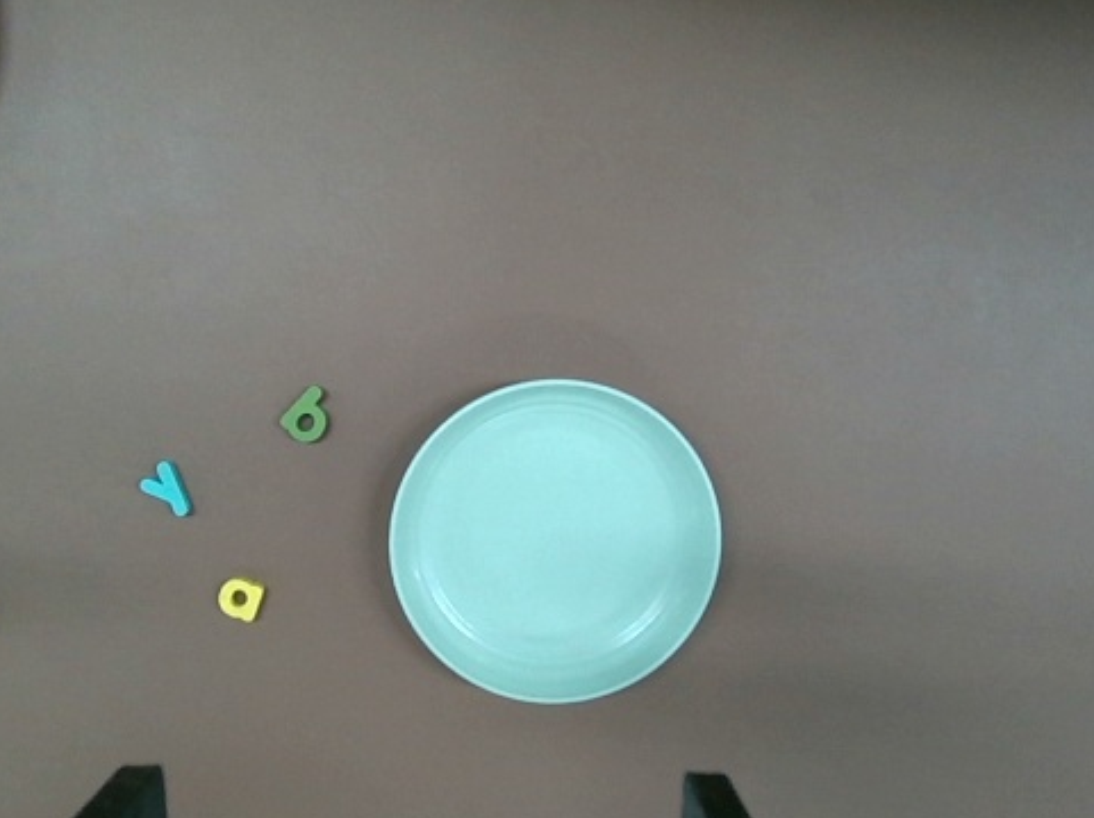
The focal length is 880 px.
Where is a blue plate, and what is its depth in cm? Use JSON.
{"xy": [558, 519], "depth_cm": 54.6}
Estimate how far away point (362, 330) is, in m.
0.531
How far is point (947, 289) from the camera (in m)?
0.531
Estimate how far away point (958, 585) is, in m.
0.560
